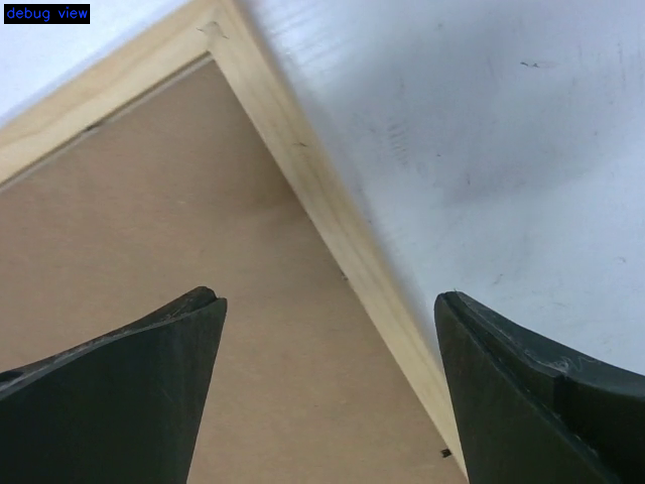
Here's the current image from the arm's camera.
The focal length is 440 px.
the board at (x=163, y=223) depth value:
19.2 centimetres.
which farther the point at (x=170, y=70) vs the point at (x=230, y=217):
The point at (x=230, y=217).
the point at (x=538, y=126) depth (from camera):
16.9 centimetres.
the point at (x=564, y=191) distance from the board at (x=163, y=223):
17.1 centimetres.
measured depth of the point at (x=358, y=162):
17.8 centimetres.
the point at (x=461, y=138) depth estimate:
17.2 centimetres.
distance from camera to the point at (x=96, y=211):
19.1 centimetres.
